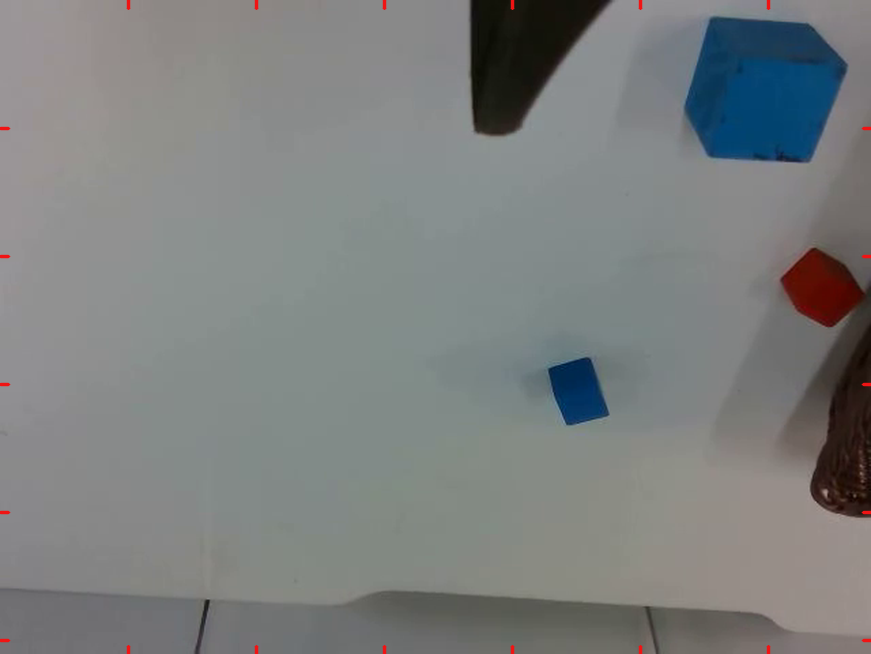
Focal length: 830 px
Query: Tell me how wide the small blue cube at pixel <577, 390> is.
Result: Approx. 3.0 centimetres
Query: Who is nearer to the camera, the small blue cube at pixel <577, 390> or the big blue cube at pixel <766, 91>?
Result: The big blue cube
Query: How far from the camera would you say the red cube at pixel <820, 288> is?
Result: Approx. 47.4 centimetres
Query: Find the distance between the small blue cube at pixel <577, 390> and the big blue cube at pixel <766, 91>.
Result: Approx. 22.1 centimetres
